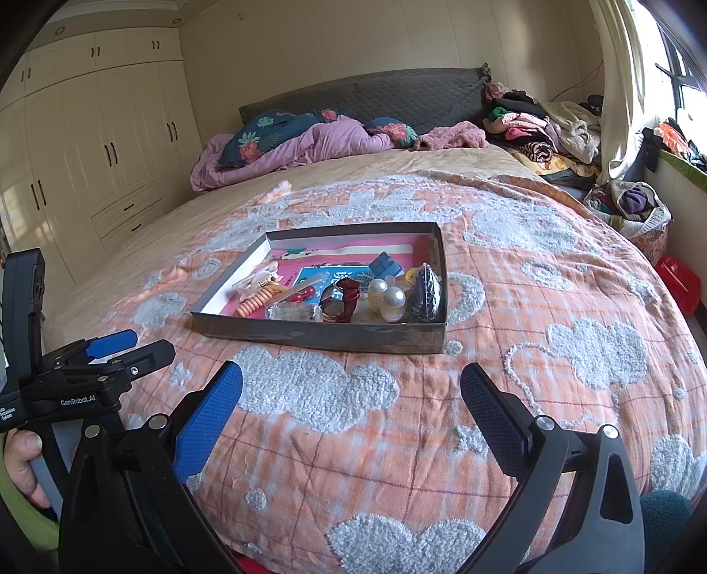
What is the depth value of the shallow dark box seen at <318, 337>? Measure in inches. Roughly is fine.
The camera is 11 in from the shallow dark box seen at <318, 337>.
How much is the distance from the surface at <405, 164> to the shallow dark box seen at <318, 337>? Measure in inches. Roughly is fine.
38 in
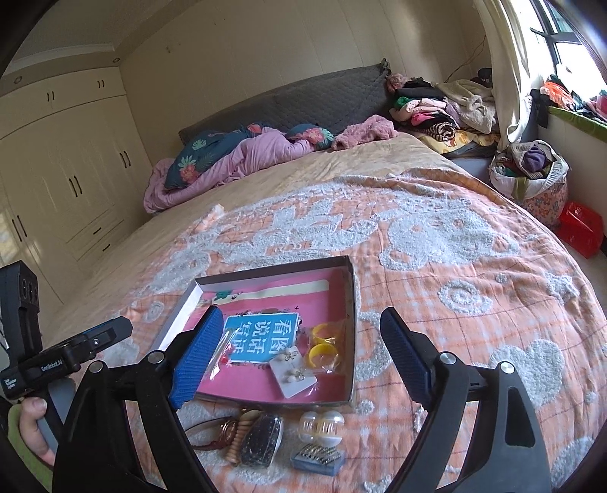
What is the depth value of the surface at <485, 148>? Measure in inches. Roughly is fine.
The camera is 42 in from the surface at <485, 148>.
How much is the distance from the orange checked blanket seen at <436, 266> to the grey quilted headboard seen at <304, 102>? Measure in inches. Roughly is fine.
76 in
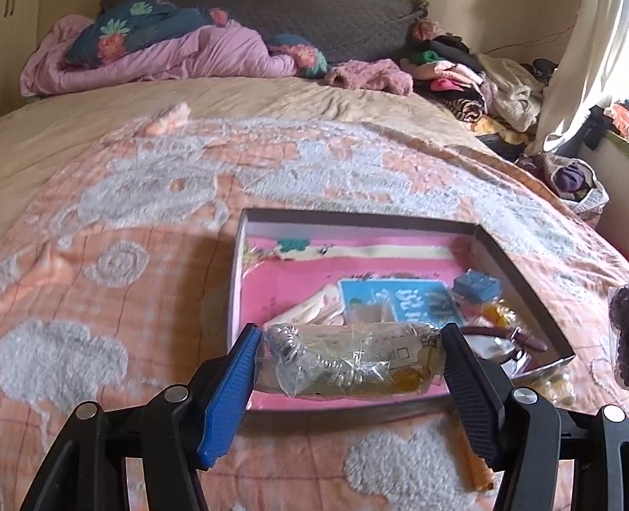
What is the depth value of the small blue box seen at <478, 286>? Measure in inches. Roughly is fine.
The camera is 12 in from the small blue box seen at <478, 286>.
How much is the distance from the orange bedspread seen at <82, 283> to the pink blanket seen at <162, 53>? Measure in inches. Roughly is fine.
50 in
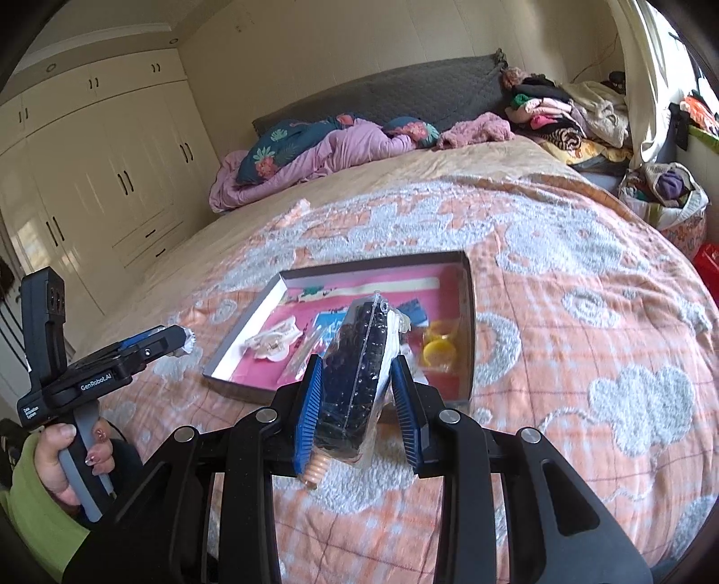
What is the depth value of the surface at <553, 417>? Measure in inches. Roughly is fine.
The camera is 7 in from the surface at <553, 417>.
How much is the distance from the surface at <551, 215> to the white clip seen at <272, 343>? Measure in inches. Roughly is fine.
21 in
